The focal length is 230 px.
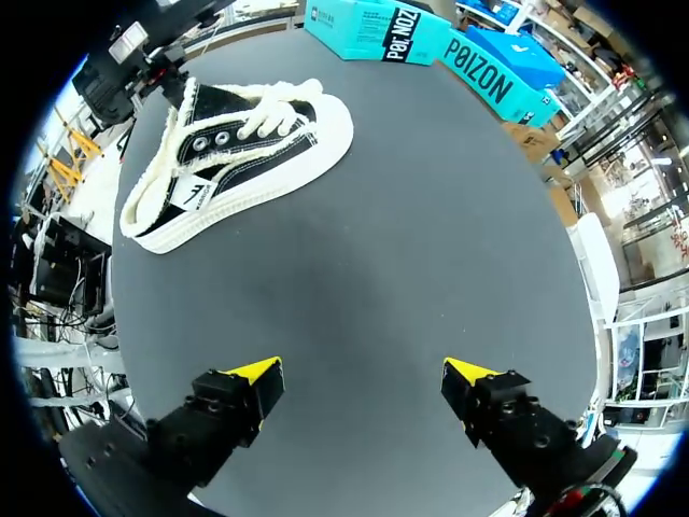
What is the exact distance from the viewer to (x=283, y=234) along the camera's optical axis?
194mm

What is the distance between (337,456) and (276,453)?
56 mm

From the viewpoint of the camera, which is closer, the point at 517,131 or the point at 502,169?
the point at 502,169

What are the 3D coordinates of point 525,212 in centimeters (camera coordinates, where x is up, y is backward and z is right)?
(9.3, -26.5, 25.3)

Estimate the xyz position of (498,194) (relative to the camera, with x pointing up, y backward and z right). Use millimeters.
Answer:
(112, -259, 197)

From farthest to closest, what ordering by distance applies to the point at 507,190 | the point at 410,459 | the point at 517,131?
1. the point at 517,131
2. the point at 507,190
3. the point at 410,459

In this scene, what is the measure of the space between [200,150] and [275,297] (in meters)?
0.134

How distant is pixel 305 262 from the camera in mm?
191

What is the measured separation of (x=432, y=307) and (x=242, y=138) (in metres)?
0.218

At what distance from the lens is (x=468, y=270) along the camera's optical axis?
0.717 feet

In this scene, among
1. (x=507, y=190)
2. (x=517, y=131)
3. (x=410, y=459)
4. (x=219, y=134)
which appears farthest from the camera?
(x=517, y=131)

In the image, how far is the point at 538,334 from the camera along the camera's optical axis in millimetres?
221

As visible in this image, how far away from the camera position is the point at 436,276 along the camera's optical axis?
0.689 ft

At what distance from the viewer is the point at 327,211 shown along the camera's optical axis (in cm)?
20.6

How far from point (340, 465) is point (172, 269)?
245mm

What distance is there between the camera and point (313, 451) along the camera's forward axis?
153 millimetres

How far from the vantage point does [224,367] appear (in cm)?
15.8

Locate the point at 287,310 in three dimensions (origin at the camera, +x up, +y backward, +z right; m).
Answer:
(-0.030, -0.180, -0.058)

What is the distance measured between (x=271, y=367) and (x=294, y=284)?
0.324ft

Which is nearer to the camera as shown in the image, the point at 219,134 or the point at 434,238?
the point at 219,134

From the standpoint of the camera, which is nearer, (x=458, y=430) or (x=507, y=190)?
(x=458, y=430)

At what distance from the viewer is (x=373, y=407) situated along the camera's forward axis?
6.77 inches

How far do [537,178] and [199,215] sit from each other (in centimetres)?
52.2
